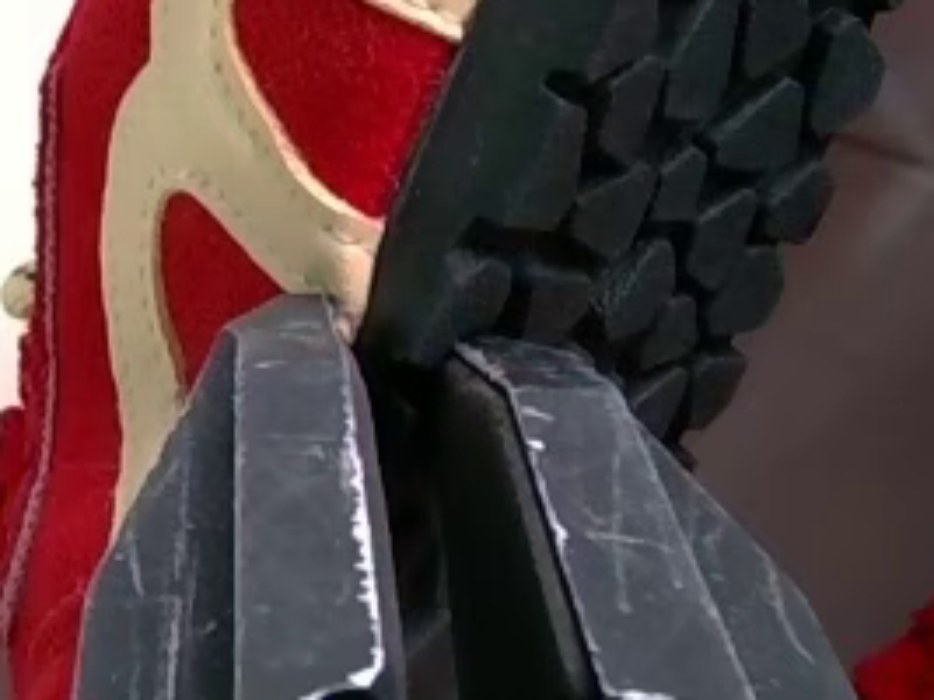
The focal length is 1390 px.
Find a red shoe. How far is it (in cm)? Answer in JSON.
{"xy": [467, 29], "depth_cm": 9.7}
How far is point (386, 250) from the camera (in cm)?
10.0
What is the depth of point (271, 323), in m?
0.094
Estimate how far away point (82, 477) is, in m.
0.143
